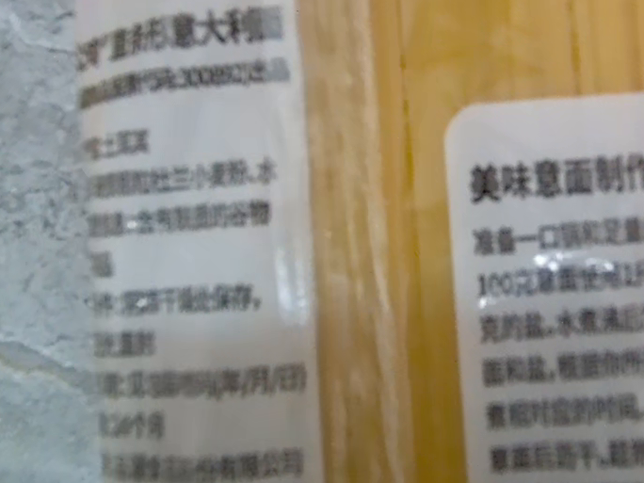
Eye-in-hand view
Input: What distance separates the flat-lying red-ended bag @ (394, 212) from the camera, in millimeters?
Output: About 64 mm from the camera.
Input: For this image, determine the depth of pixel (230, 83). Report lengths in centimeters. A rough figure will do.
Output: Approximately 7 cm.
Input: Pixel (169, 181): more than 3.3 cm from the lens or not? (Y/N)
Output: Y
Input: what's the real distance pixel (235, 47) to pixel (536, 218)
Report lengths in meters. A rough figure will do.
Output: That's roughly 0.03 m.
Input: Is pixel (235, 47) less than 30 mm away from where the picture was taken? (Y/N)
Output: N
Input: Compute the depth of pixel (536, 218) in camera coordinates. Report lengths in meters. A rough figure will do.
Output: It's roughly 0.06 m from the lens.
